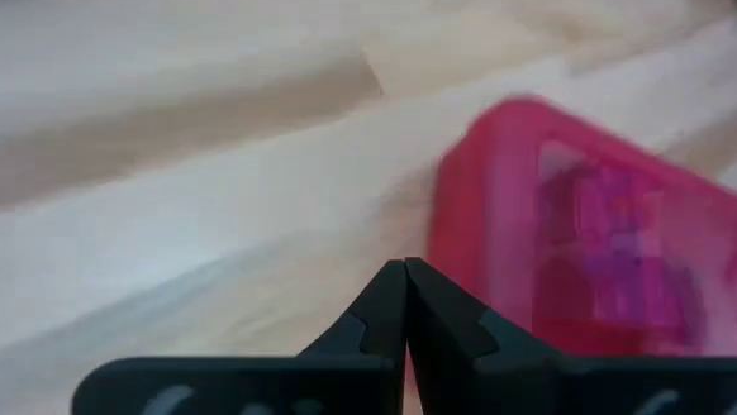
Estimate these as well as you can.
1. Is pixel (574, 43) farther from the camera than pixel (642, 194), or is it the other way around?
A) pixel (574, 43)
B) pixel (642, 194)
A
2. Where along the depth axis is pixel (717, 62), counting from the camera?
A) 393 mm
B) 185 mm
A
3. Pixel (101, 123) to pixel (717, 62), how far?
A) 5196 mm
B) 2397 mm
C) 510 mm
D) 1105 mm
C
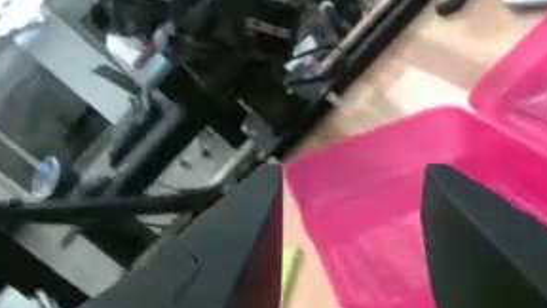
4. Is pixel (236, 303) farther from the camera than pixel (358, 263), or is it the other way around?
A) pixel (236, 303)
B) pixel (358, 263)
B
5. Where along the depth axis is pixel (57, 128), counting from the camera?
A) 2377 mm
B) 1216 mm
A
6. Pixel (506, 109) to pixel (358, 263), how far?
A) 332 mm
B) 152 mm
B
